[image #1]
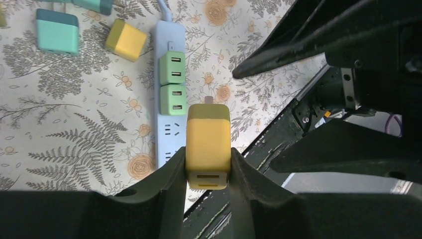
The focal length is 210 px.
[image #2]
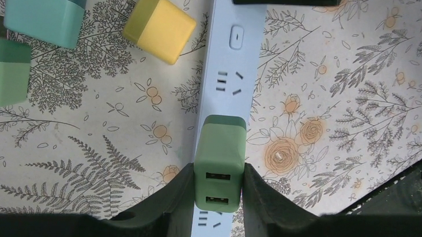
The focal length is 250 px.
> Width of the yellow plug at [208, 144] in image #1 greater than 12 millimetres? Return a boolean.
true
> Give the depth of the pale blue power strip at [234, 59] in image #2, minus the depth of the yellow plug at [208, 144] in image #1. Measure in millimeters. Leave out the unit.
82
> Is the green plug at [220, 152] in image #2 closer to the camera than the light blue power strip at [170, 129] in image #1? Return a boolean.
true
